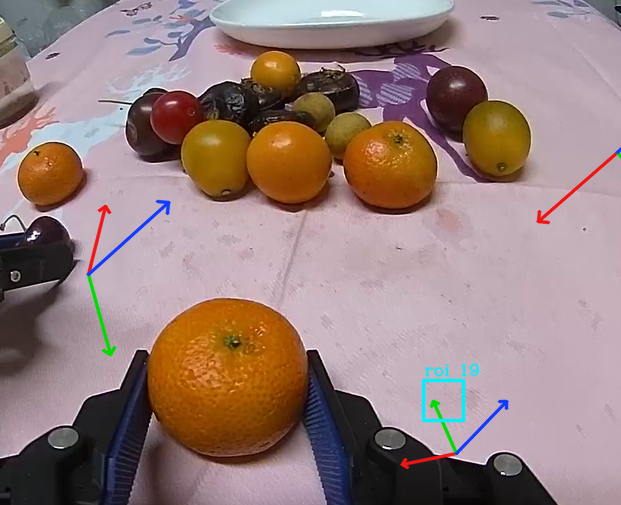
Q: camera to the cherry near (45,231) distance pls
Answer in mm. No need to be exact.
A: ~174 mm.
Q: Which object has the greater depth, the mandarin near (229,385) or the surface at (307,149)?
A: The surface at (307,149).
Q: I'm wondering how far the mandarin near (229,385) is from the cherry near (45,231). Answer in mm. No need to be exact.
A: ~146 mm.
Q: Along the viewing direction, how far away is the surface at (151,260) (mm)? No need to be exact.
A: ~176 mm.
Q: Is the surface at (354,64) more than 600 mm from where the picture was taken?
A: No.
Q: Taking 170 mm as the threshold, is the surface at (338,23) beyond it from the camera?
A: Yes.
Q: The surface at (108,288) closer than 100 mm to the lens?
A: No.
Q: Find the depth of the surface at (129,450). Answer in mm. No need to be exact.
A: ~75 mm.
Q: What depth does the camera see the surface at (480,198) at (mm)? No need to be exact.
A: ~184 mm.
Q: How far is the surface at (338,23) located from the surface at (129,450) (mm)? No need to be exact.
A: ~308 mm.
